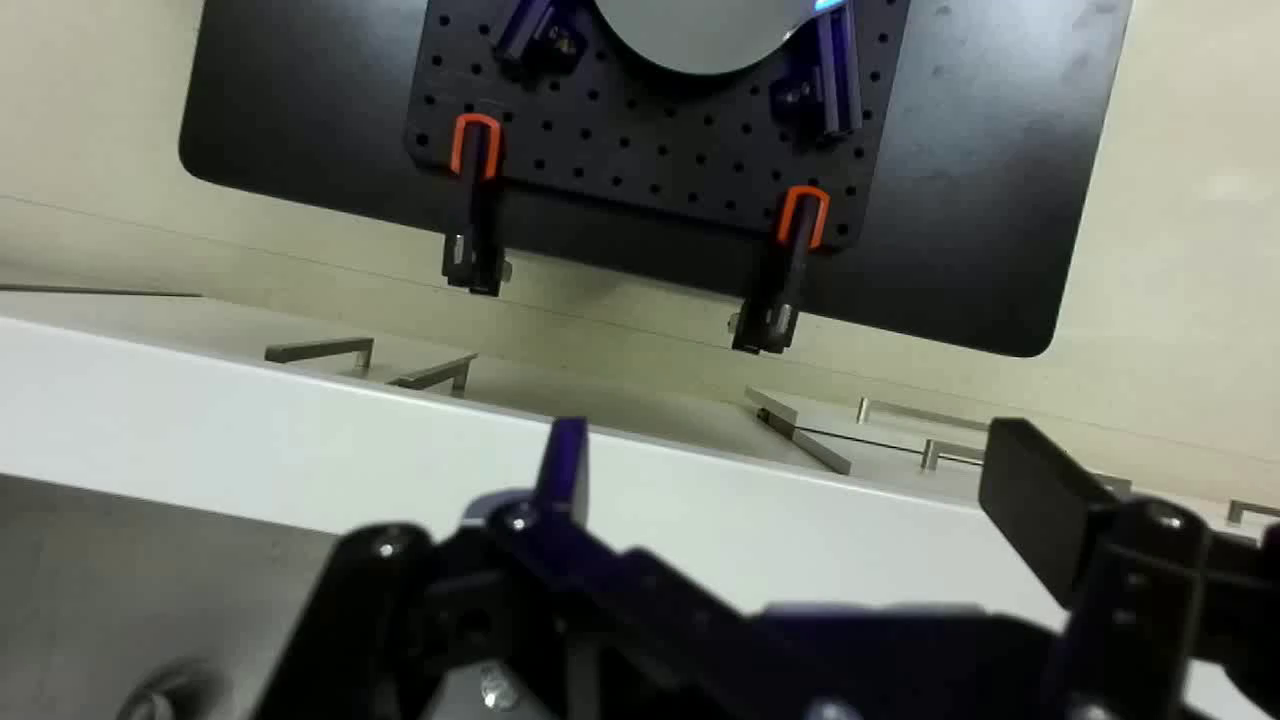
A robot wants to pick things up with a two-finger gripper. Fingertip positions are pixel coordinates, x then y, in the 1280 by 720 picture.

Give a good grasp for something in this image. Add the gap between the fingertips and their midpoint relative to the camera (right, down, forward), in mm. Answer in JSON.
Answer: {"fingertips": [[770, 195], [837, 217]], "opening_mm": 48, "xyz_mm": [106, -105, 489]}

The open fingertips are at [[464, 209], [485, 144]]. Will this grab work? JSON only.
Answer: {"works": false, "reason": "too_narrow"}

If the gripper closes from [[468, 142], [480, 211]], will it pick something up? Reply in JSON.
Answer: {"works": false, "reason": "too_narrow"}

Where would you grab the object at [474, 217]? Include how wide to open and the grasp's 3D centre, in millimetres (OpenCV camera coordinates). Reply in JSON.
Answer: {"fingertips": [[440, 172], [509, 181]], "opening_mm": 43, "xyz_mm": [-109, -119, 468]}

